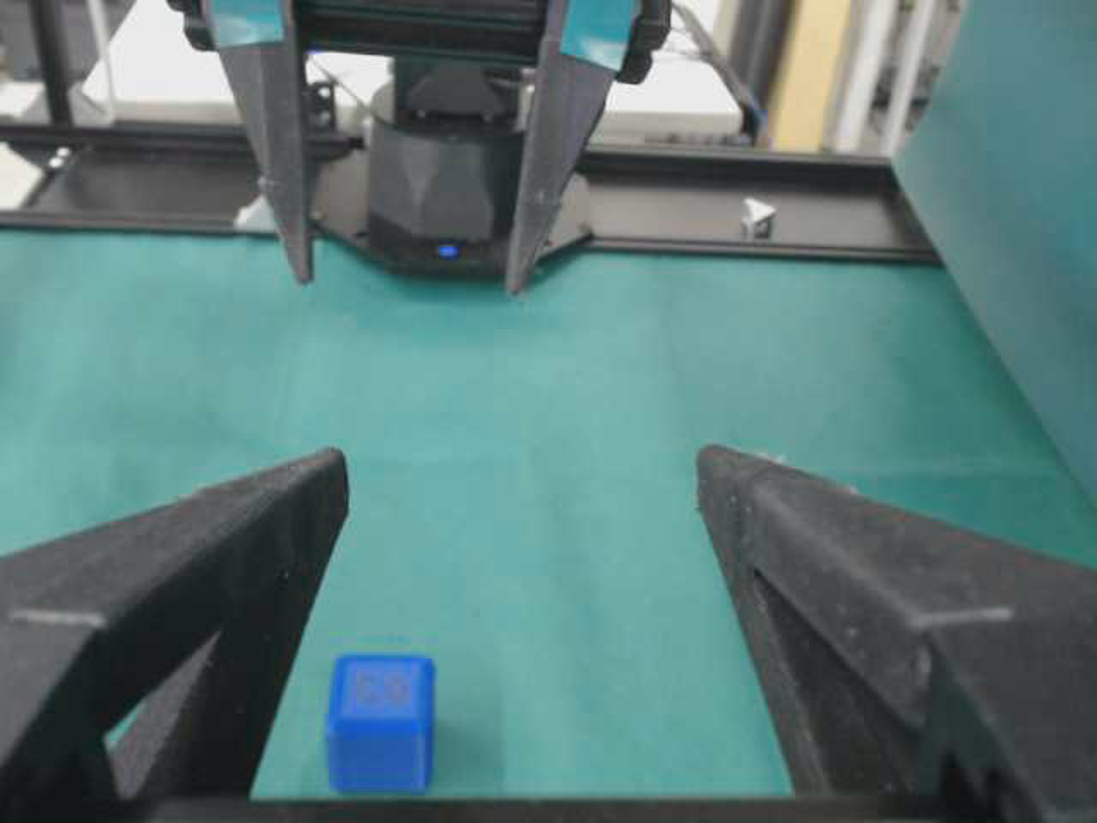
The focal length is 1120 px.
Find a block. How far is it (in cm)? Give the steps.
Location: (383, 695)
Endpoints: (326, 724), (432, 724)
Size in pixels = 432 - 326 = 106 px
Actual size ~ 3.8 cm
Distance from the camera = focal length * actual size / size in pixels = 1120 * 3.8 / 106 = 40.2 cm
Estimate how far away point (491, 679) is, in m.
0.482
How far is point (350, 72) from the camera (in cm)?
99.4
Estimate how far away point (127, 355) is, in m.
0.627
